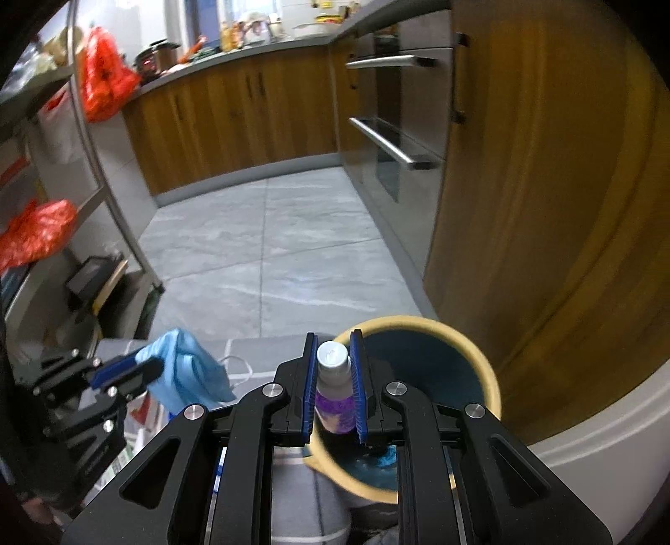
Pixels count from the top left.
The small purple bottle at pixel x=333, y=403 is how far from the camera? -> 129 mm, roughly.
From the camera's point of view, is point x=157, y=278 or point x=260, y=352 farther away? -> Point x=157, y=278 is further.
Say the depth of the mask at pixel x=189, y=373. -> It's roughly 152 mm from the lens.
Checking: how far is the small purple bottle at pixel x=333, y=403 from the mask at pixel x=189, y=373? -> My estimate is 106 mm.
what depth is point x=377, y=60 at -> 416 mm.
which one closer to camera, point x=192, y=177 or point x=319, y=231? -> The closer one is point x=319, y=231.
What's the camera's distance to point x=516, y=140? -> It's 218 mm away.
